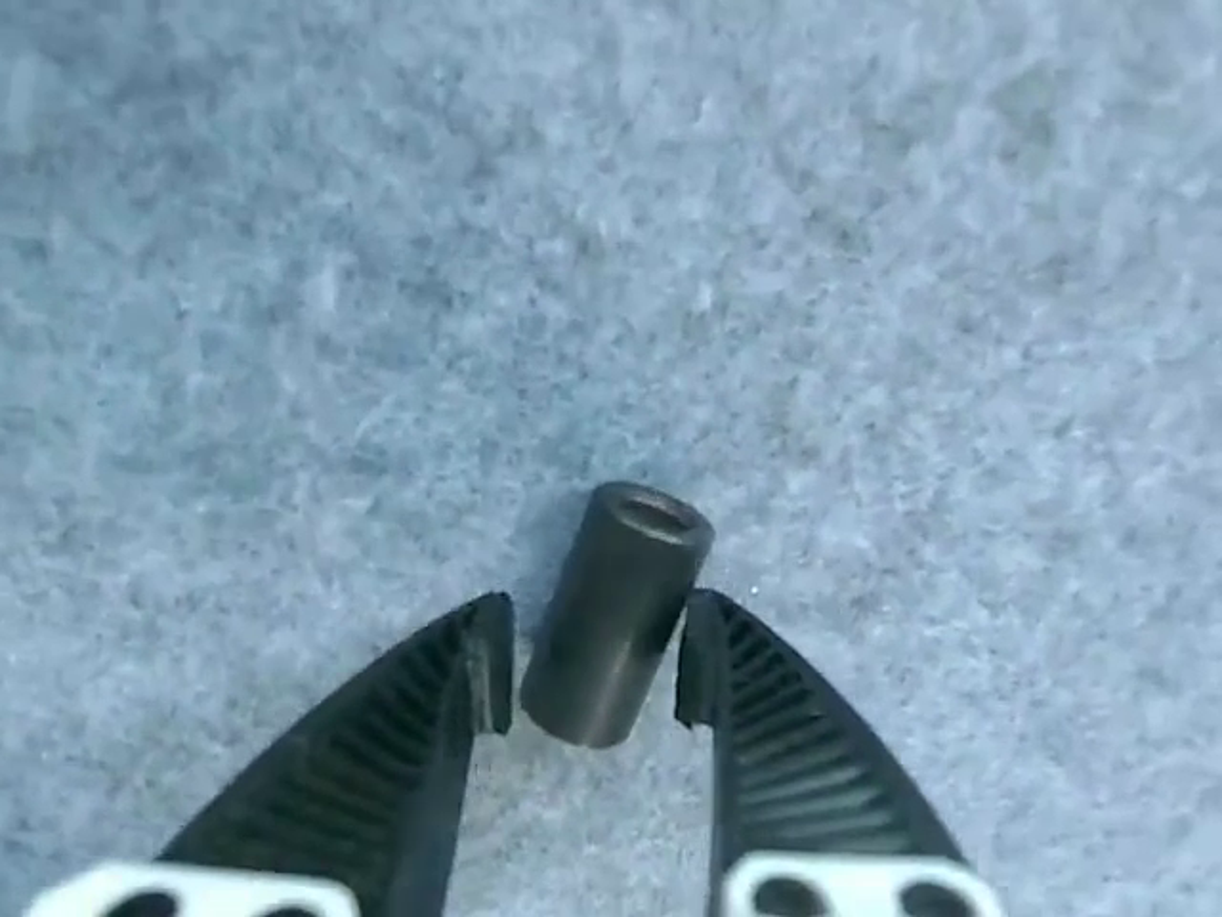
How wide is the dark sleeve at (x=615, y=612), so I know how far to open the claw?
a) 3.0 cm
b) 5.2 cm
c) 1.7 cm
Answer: c
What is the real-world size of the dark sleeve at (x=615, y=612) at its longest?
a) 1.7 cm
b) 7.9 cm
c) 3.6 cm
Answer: c
